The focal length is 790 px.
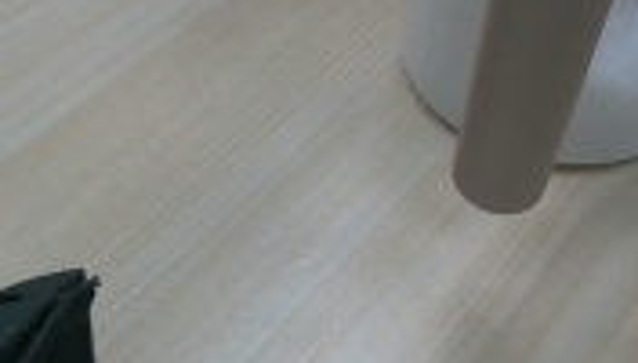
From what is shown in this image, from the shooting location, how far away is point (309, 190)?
18.4cm

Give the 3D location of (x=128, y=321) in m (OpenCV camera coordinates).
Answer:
(-0.039, 0.029, 0.161)

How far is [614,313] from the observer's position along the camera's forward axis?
6.38 inches

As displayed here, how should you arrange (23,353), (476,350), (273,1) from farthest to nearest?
(273,1) → (476,350) → (23,353)

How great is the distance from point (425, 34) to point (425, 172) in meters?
0.033

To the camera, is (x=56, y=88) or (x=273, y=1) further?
(x=273, y=1)

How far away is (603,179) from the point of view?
7.33 inches

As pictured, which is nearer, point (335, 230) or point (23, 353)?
point (23, 353)

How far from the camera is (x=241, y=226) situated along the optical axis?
177mm

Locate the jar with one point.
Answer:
(618, 19)

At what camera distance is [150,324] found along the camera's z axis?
0.527 ft

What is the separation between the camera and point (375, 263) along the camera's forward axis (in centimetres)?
17.1

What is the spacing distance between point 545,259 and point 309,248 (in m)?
0.052

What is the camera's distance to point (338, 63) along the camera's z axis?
0.213 m

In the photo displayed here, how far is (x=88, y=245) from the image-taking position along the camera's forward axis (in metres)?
0.174

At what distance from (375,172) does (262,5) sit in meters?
0.069

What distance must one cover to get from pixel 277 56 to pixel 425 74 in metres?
0.042

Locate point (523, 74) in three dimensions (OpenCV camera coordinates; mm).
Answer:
(33, -17, 130)
